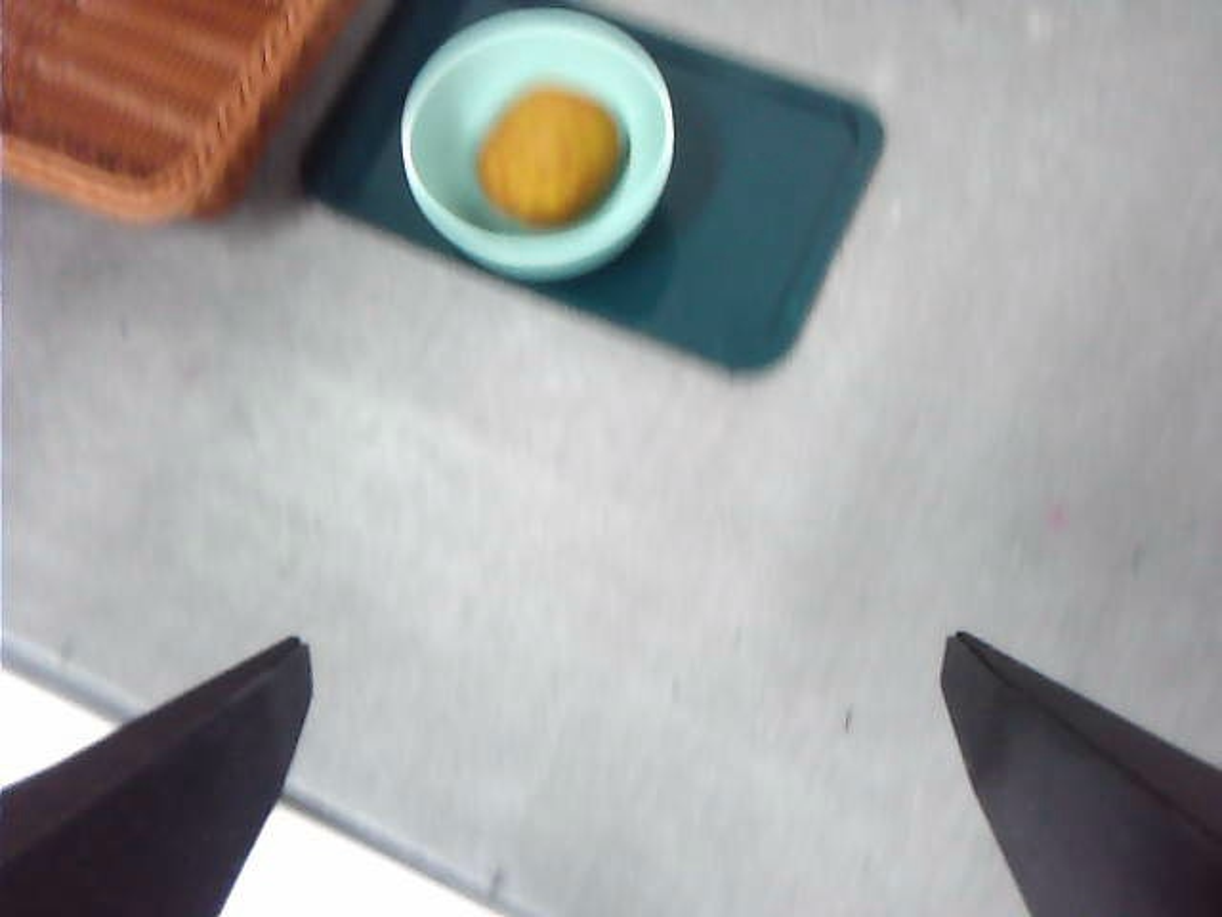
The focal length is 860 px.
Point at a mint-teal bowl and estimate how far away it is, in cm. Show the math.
Position in the image: (443, 115)
Edges: (401, 145), (674, 145)
Span in pixels = 674 − 401 = 273 px
Real span ≈ 11.9 cm
Depth = focal length × real span ÷ span in pixels = 860 × 11.9 ÷ 273 = 37.5 cm
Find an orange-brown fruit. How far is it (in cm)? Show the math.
Position in the image: (550, 157)
Edges: (506, 212), (595, 100)
Span in pixels = √((595 − 506)² + (212 − 100)²) = 143 px
Real span ≈ 6.6 cm
Depth = focal length × real span ÷ span in pixels = 860 × 6.6 ÷ 143 = 39.7 cm
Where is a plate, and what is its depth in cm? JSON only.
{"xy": [764, 213], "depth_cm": 42.9}
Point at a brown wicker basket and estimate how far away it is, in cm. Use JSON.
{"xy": [134, 98], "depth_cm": 44.6}
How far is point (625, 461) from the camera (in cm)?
40.2
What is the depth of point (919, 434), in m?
0.401
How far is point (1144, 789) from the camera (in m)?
0.081
